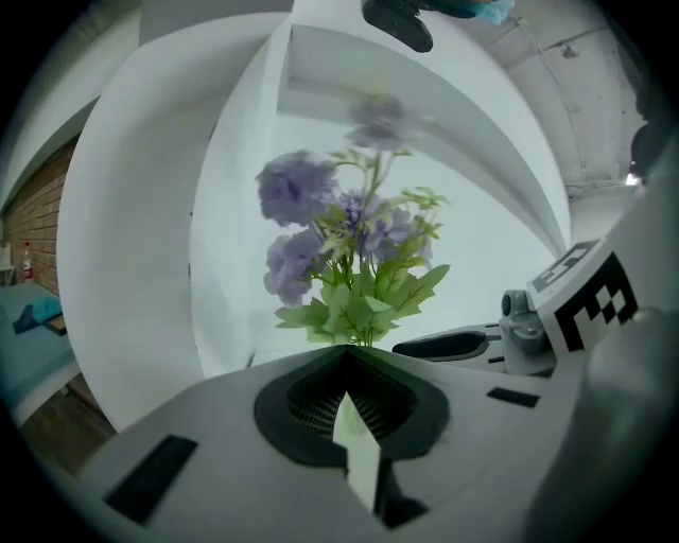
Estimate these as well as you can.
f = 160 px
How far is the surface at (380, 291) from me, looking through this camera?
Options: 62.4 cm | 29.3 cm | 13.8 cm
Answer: 13.8 cm
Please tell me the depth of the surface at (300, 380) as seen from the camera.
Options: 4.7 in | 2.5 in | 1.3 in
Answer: 2.5 in
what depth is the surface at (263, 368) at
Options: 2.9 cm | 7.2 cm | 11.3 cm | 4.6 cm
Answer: 7.2 cm
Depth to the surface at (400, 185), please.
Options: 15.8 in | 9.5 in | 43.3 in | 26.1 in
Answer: 15.8 in
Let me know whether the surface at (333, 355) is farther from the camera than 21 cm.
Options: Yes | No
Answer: No
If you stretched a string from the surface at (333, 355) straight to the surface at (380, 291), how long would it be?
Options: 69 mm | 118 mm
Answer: 69 mm
